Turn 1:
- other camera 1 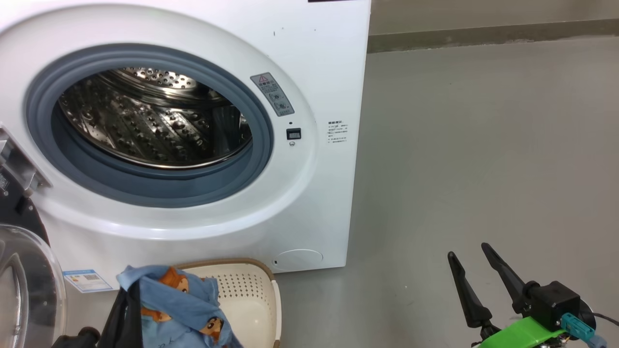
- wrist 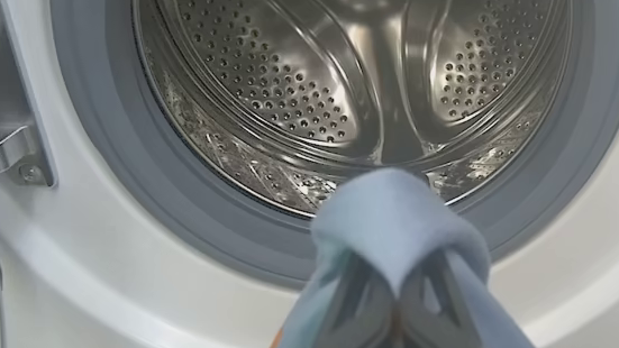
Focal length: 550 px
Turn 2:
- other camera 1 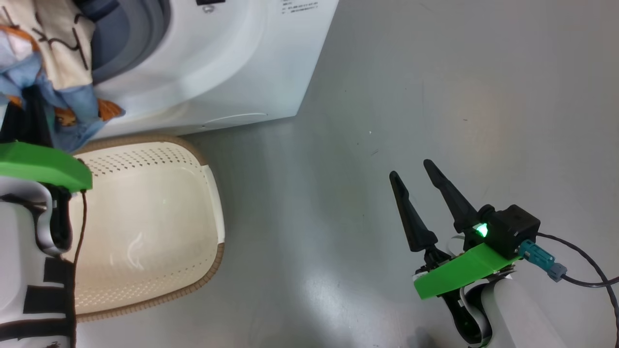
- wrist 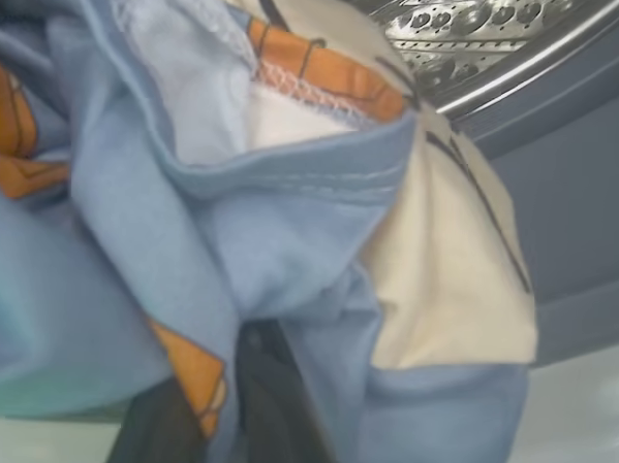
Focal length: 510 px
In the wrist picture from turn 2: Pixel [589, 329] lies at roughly 0.11 m from the camera.
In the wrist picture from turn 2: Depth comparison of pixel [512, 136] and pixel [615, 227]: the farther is pixel [512, 136].
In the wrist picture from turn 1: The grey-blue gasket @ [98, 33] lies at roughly 0.32 m from the camera.
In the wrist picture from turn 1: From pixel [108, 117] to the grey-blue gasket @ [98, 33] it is 0.05 m.
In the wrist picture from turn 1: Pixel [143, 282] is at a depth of 0.41 m.
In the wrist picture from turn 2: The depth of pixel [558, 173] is 0.13 m.
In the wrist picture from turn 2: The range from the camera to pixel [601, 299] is 0.11 m.
